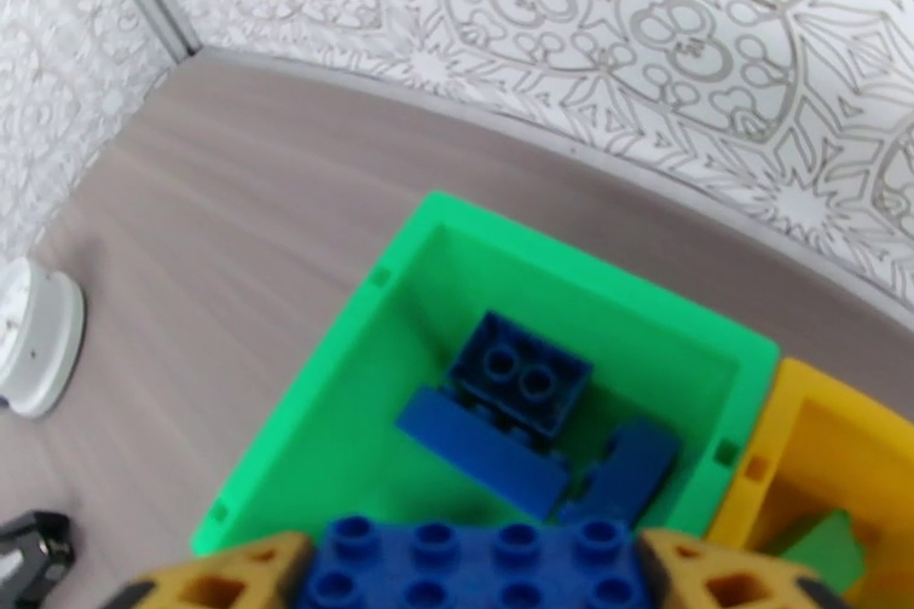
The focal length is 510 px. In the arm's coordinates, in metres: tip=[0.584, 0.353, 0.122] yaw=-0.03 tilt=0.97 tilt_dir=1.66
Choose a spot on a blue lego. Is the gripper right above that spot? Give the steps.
Blue lego: at (478, 580)
Spot straight below the gripper: (491, 560)
Offset right in the image ≈ 0.000 m
Offset up in the image ≈ -0.004 m
Image right, in the arm's axes = (cos(yaw), sin(yaw)) = (cos(-0.03), sin(-0.03)) = (1.000, -0.030)
Image up, in the arm's axes = (-sin(yaw), cos(yaw)) = (0.030, 1.000)
Move = offset right · image right + offset up · image up = 0.000 · (1.000, -0.030) + (-0.004) · (0.030, 1.000) = (0.000, -0.004) m
Goal = tip + move = (0.584, 0.353) + (0.000, -0.004) = (0.584, 0.349) m
Length of the move = √(0.000² + (-0.004)²) = 0.004 m
Lined up (within 0.02 m)? 0.004 < 0.02, so yes
